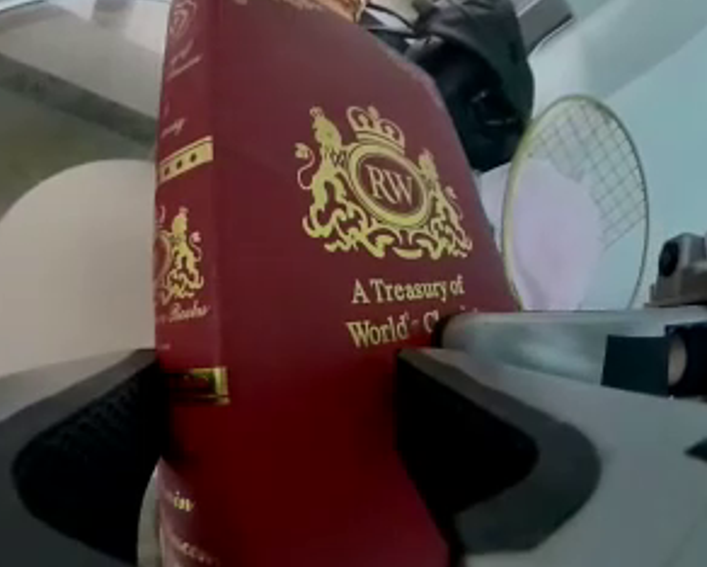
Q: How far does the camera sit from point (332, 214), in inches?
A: The camera is 4.1 inches from point (332, 214).
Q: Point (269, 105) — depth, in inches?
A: Roughly 3.7 inches.
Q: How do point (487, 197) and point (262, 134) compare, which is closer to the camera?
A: Pretty sure it's point (262, 134).
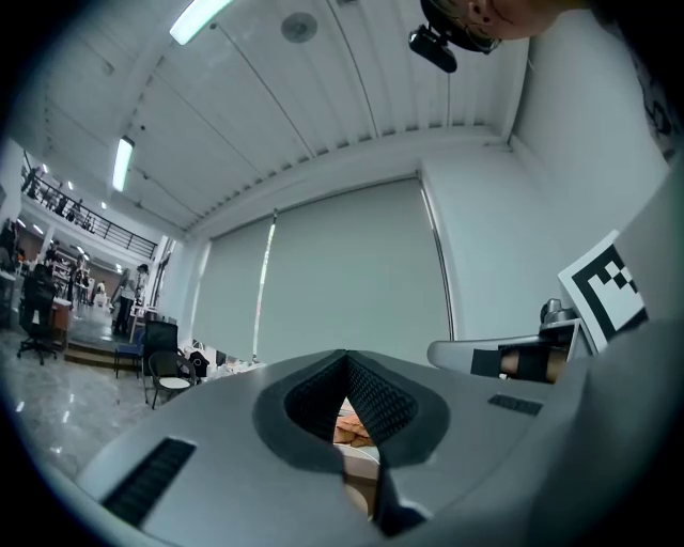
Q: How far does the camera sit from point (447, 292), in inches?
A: The camera is 40.1 inches from point (447, 292).
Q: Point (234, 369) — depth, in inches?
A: Roughly 53.8 inches.
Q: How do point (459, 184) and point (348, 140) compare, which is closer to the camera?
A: Pretty sure it's point (459, 184).
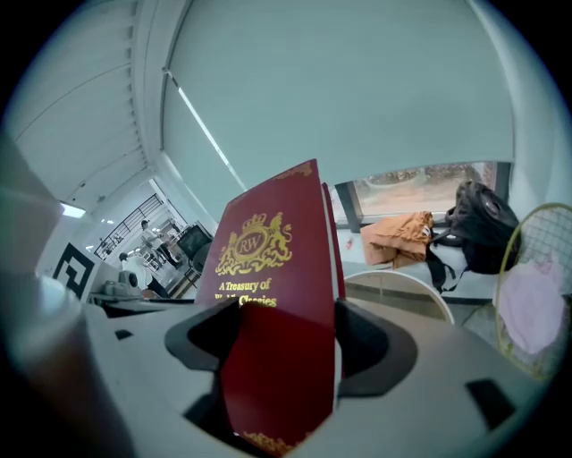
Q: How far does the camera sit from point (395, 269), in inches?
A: The camera is 21.3 inches from point (395, 269).
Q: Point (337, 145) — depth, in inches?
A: Roughly 21.4 inches.
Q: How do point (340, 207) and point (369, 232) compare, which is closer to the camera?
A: Pretty sure it's point (369, 232).
